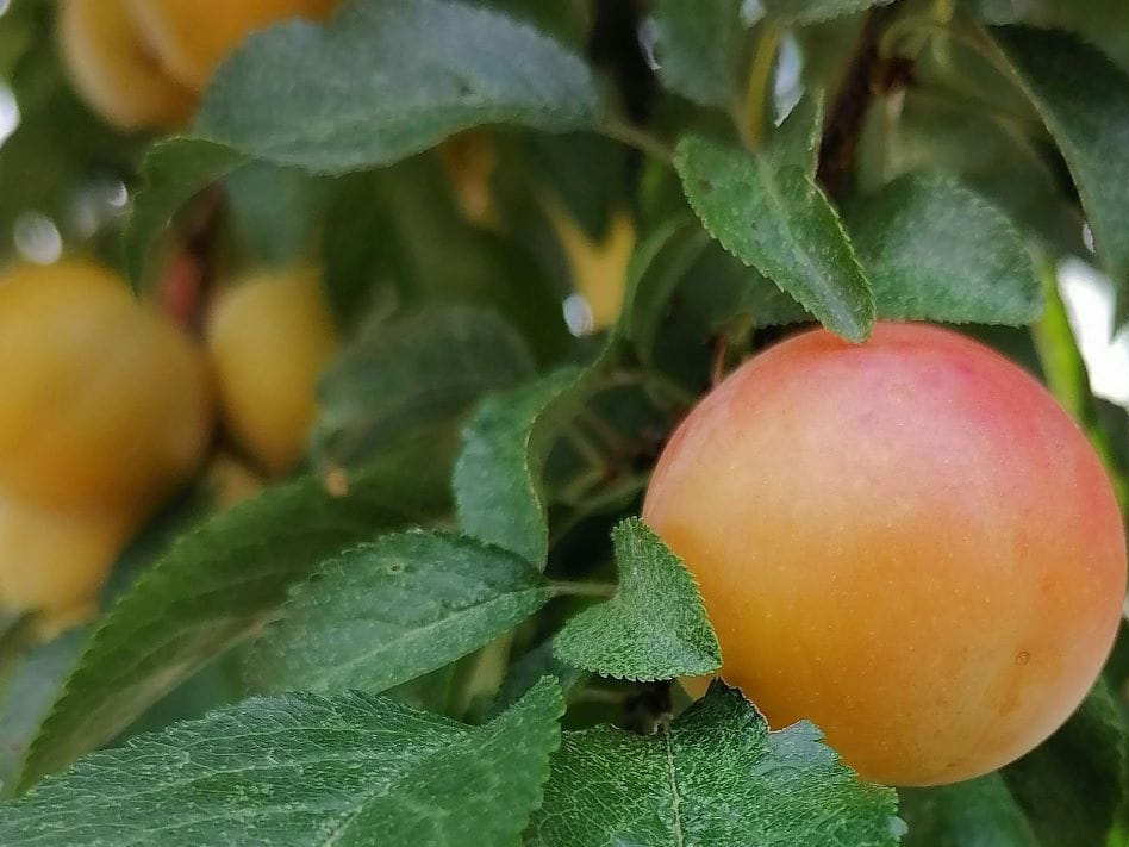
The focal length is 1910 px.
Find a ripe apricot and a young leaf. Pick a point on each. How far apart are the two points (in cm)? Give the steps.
Ripe apricot: pixel (898, 547), depth ≈ 14.4 cm
Young leaf: pixel (214, 599), depth ≈ 17.8 cm
Gap in the image plane ≈ 6.1 cm
Depth gap = 17.8 - 14.4 = 3.4 cm
Straight-line distance = sqrt(gap in the image plane^2 + depth gap^2) = sqrt(6.1^2 + 3.4^2) = 7.0 cm
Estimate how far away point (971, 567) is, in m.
0.145
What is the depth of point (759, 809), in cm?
13.7
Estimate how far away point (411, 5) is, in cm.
19.0
